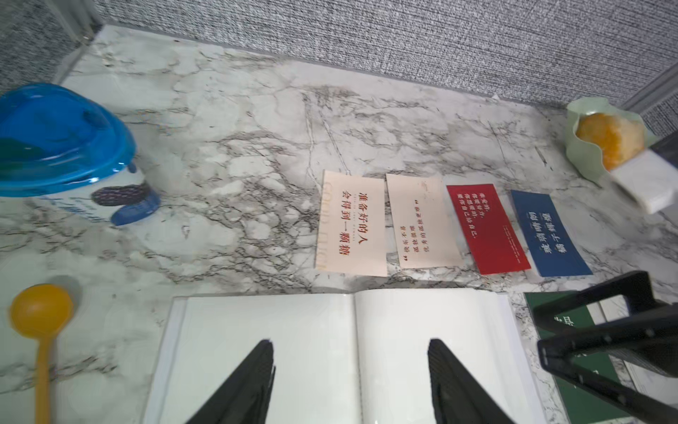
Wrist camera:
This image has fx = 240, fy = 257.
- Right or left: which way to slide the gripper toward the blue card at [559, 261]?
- Should be right.
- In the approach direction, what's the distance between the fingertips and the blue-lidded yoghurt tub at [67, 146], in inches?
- Something like 5 inches.
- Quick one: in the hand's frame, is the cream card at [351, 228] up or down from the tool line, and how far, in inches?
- The TCP, moving up or down in the tool frame to center on the cream card at [351, 228], needs to go 3 inches down.
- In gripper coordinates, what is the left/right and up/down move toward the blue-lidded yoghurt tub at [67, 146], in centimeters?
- Go 22 centimeters to the left and 5 centimeters up.
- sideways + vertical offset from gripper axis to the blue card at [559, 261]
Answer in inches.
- The in-plane displacement from the gripper axis to the blue card at [559, 261] amounts to 13 inches to the right and 5 inches down.
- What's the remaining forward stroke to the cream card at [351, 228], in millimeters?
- Approx. 211 millimeters.
